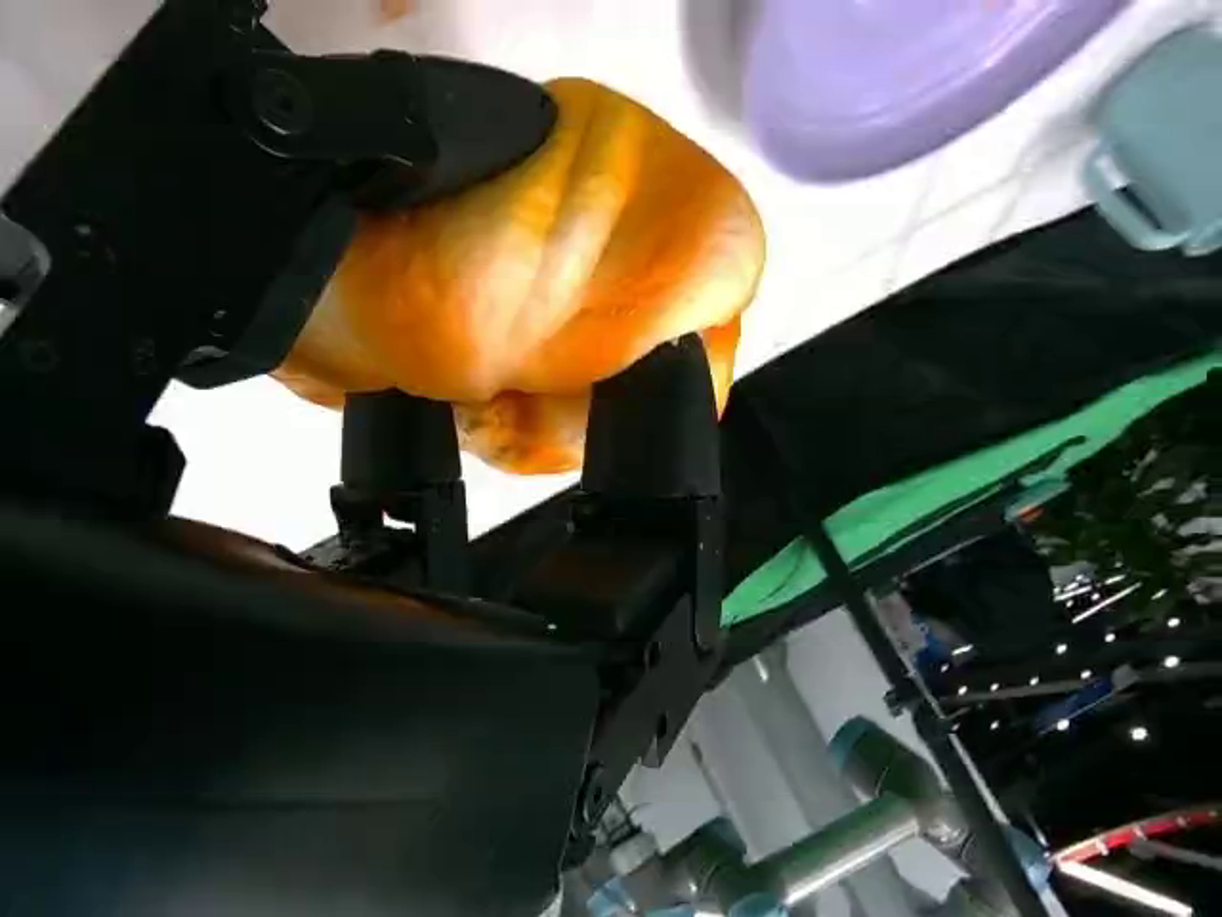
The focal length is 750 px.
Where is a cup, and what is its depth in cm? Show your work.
Pixel: (1165, 134)
Endpoints: (1151, 48), (1151, 249)
Apparent size = 249 − 48 = 201 px
True size ≈ 10.1 cm
Depth = focal length × true size ÷ apparent size = 750 × 10.1 ÷ 201 = 37.7 cm
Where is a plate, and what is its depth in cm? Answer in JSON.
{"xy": [898, 79], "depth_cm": 27.7}
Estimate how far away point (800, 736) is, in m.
1.61
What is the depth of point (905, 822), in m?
1.14
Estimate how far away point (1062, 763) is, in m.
4.39
